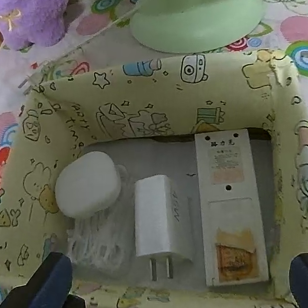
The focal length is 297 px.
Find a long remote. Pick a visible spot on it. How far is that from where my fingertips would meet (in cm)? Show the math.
Where the fingertips would meet: pixel (182, 257), depth ≈ 12.9 cm
Long remote: pixel (231, 212), depth ≈ 20.7 cm
Forward = object depth − fingertip depth = 20.7 − 12.9 = 7.8 cm
Right of the fingertips ≈ 3.5 cm
Down from the fingertips ≈ -1.0 cm
Straight-line distance = √(forward² + right² + down²) = √(7.8² + 3.5² + (-1.0)²) = 8.6 cm
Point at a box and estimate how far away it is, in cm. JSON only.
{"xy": [134, 301], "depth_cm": 13.3}
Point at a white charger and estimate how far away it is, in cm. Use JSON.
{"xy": [159, 220], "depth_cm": 19.4}
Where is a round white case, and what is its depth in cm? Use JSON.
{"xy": [88, 183], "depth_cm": 20.9}
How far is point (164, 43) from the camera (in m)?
0.320
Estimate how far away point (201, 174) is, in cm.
22.3
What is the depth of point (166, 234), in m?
0.189
